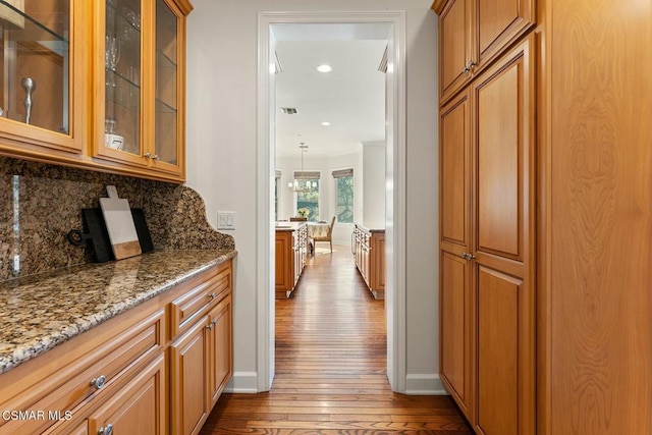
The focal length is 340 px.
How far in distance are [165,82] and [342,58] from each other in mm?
2322

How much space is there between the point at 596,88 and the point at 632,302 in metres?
0.59

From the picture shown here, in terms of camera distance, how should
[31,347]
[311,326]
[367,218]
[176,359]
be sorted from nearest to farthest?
1. [31,347]
2. [176,359]
3. [311,326]
4. [367,218]

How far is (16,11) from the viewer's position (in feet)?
3.35

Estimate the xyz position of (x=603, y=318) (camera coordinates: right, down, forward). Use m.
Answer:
(0.78, 0.28, 0.96)

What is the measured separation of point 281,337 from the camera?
117 inches

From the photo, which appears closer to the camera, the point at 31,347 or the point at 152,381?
the point at 31,347

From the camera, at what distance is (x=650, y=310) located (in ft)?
2.77

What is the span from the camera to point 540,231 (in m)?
1.10

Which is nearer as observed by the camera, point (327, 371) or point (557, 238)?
point (557, 238)

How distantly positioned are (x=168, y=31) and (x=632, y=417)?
98.4 inches

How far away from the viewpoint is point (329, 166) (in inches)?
407

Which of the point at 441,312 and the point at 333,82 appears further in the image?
the point at 333,82

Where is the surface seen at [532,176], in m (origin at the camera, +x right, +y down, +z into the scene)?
(0.68, -0.13, 1.12)

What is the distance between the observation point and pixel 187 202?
2113 millimetres

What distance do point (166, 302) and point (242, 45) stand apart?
162 cm

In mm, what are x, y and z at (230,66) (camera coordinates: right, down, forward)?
(-589, -932, 2100)

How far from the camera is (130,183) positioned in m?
2.04

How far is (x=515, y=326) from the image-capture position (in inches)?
48.6

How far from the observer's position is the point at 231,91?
2102mm

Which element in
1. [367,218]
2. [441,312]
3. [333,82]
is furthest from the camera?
[367,218]

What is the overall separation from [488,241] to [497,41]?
0.80 meters

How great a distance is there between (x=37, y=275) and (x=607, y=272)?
196cm
